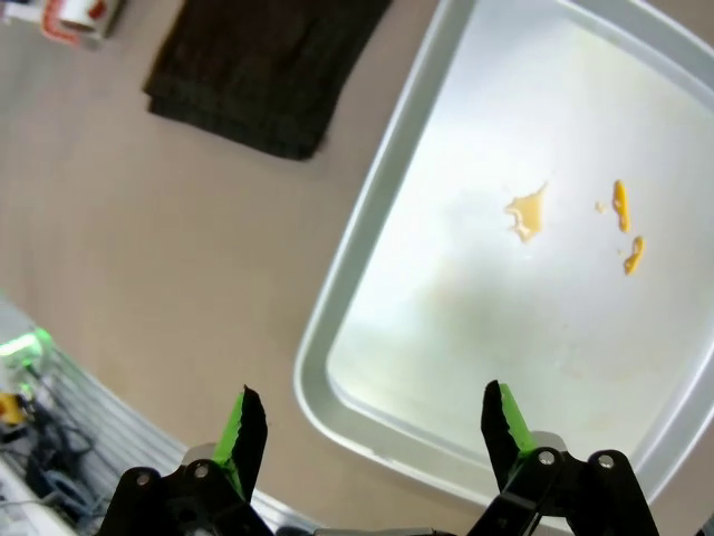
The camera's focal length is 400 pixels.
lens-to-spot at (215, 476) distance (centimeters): 8.7
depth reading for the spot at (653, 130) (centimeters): 20.8
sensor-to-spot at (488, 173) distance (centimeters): 24.0
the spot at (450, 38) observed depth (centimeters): 21.9
